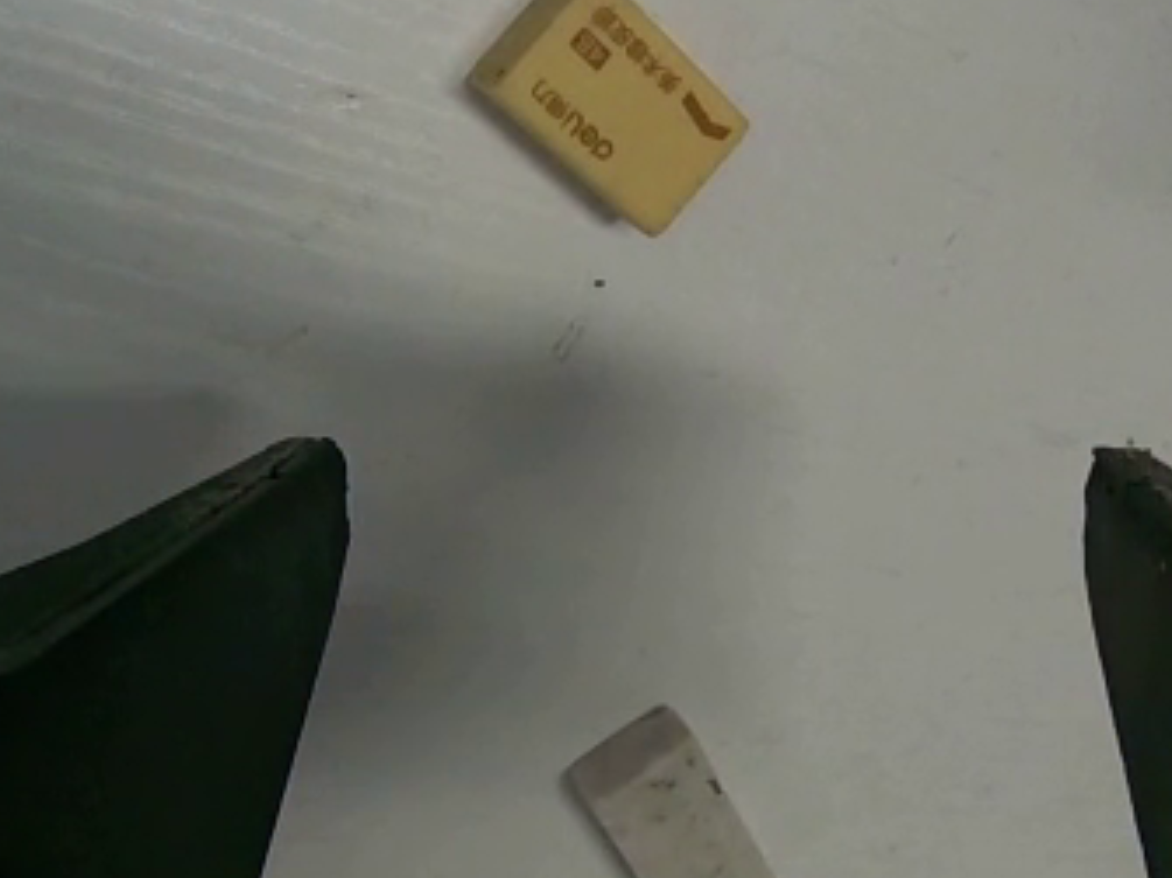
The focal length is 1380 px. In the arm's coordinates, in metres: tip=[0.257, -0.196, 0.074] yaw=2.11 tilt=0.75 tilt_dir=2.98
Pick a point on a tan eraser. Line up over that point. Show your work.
Tan eraser: pixel (586, 71)
Going straight down, the gripper lands at: (503, 314)
Error right in the image ≈ 0.009 m
Error up in the image ≈ 0.036 m
Image right, in the arm's axes = (cos(yaw), sin(yaw)) = (cos(2.11), sin(2.11)) = (-0.513, 0.858)
Image up, in the arm's axes = (-sin(yaw), cos(yaw)) = (-0.858, -0.513)
Move = error right · image right + error up · image up = 0.009 · (-0.513, 0.858) + 0.036 · (-0.858, -0.513) = (-0.036, -0.011) m
New position = tip + move = (0.257, -0.196) + (-0.036, -0.011) = (0.221, -0.207) m
Length of the move = √((-0.036)² + (-0.011)²) = 0.038 m
Lined up before moving (within 0.02 m)? 0.038 ≥ 0.02, so no
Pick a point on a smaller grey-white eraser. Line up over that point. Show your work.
Smaller grey-white eraser: pixel (648, 781)
Going straight down, the gripper lands at: (503, 314)
Error right in the image ≈ 0.017 m
Error up in the image ≈ -0.082 m
Image right, in the arm's axes = (cos(yaw), sin(yaw)) = (cos(2.11), sin(2.11)) = (-0.513, 0.858)
Image up, in the arm's axes = (-sin(yaw), cos(yaw)) = (-0.858, -0.513)
Move = error right · image right + error up · image up = 0.017 · (-0.513, 0.858) + (-0.082) · (-0.858, -0.513) = (0.062, 0.057) m
New position = tip + move = (0.257, -0.196) + (0.062, 0.057) = (0.319, -0.139) m
Length of the move = √(0.062² + 0.057²) = 0.084 m
Lined up before moving (within 0.02 m)? 0.084 ≥ 0.02, so no
